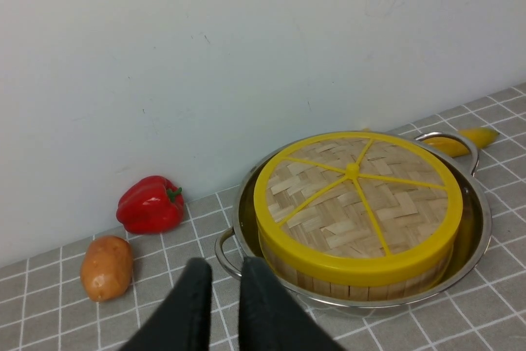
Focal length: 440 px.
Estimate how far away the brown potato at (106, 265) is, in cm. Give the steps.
True span ≈ 7.9 cm
Edges: (106, 235), (106, 300)
Span in pixels = 300 - 235 = 65 px
Depth = focal length * true span / span in pixels = 440 * 7.9 / 65 = 53.5 cm
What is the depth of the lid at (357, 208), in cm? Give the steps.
True span ≈ 21.4 cm
Edges: (255, 208), (461, 208)
Span in pixels = 461 - 255 = 206 px
Depth = focal length * true span / span in pixels = 440 * 21.4 / 206 = 45.7 cm
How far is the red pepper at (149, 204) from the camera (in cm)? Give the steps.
True span ≈ 8.7 cm
Edges: (118, 204), (183, 204)
Span in pixels = 183 - 118 = 65 px
Depth = focal length * true span / span in pixels = 440 * 8.7 / 65 = 58.9 cm
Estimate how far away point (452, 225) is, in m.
0.445
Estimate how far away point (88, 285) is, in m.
0.517
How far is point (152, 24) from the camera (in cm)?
49.5
